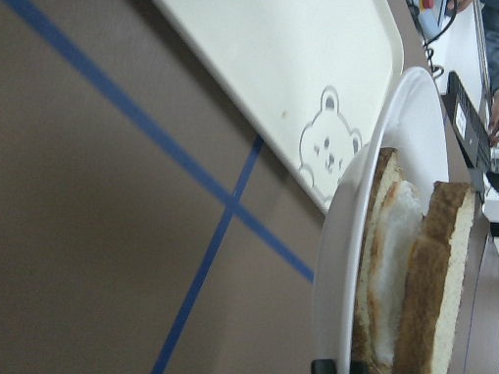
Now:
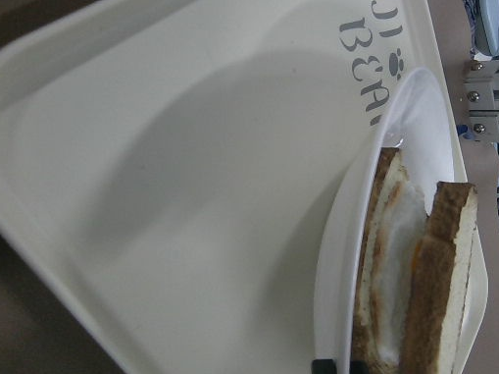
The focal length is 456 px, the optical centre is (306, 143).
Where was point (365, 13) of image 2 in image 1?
out of view
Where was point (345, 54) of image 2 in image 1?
out of view
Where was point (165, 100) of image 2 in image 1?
out of view
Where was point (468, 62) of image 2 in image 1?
out of view
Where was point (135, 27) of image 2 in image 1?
out of view
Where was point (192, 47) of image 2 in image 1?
out of view
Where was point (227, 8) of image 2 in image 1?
out of view
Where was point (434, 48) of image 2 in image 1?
out of view
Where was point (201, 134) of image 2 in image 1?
out of view
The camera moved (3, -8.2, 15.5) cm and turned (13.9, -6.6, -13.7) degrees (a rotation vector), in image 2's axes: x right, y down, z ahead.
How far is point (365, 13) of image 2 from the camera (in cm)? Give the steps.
Same point in image 1: out of view, so can't triangulate
Estimated depth ≈ 27.6 cm
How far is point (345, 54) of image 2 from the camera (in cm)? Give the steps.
Same point in image 1: out of view, so can't triangulate
Estimated depth ≈ 26.3 cm
